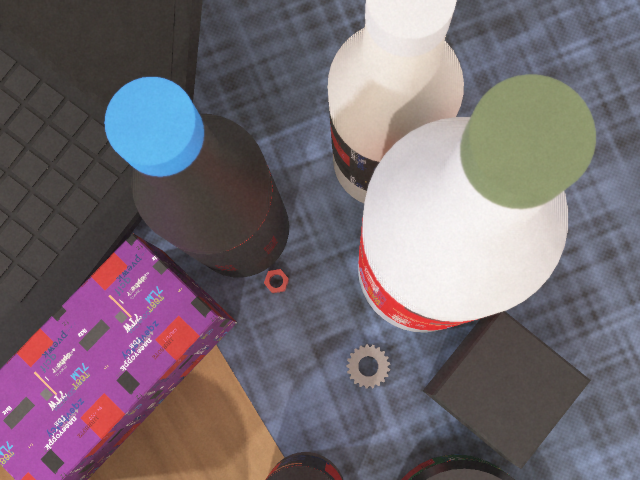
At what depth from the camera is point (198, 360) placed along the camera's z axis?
1.592ft

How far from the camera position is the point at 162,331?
425 mm

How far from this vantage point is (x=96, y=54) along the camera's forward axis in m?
0.461

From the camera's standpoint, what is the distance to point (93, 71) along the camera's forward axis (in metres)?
0.478

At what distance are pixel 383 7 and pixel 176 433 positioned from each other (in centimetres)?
30.1

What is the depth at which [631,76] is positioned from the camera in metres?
0.511

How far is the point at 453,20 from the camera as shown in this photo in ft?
1.704

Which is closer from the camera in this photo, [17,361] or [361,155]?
[361,155]

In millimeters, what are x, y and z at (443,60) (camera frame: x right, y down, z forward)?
(49, -71, 336)

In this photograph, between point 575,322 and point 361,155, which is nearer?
point 361,155

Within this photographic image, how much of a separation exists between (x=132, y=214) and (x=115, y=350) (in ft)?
0.332

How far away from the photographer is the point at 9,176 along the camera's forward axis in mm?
501

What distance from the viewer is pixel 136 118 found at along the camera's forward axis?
27.7cm

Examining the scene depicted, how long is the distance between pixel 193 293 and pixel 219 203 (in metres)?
0.099

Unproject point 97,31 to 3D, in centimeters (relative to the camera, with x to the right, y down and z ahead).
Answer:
(-11.6, -10.9, 44.2)

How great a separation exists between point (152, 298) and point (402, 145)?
0.176 meters

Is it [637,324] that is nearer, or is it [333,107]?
[333,107]
